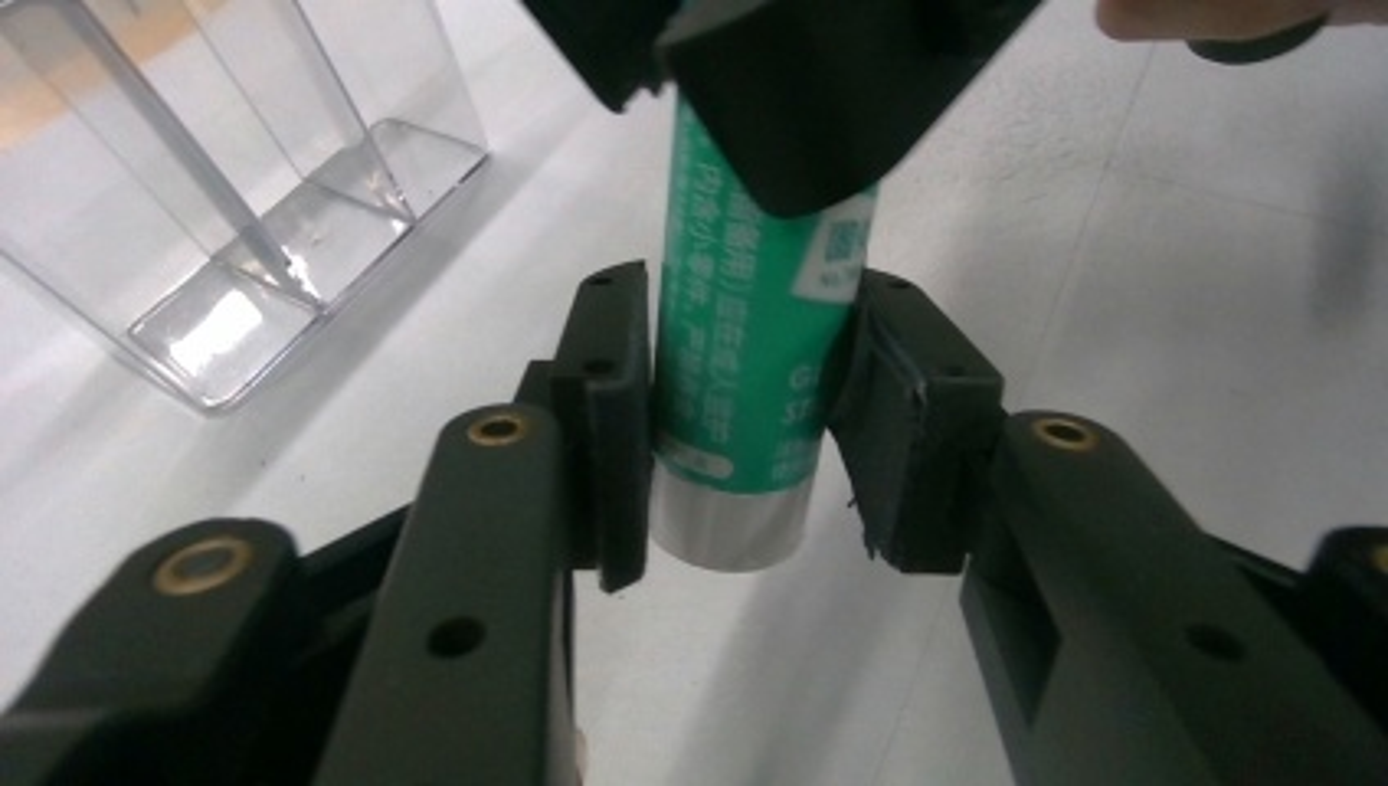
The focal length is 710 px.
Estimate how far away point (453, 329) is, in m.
0.208
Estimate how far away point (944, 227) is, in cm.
21.3
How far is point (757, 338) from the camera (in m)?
0.087
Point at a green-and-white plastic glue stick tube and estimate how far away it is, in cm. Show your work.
Pixel: (757, 276)
Opposite edges: (660, 332), (830, 347)
Size in the image = √((830 - 660)² + (347 - 332)²) = 171 px
Physical size ≈ 2.2 cm
Distance from the camera = focal length · physical size / size in the image = 710 · 2.2 / 171 = 9.1 cm
